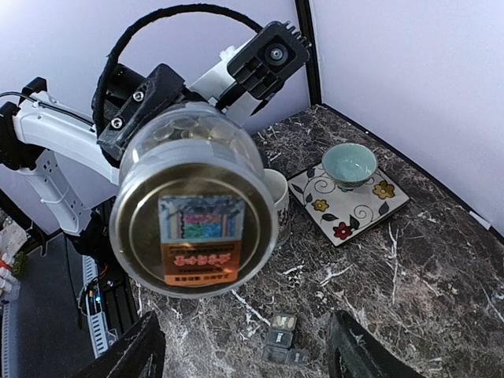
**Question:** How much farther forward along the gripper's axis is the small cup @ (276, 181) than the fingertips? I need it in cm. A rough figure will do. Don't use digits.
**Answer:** Thirty-seven centimetres.

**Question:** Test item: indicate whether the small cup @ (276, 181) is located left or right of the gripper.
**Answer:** Right.

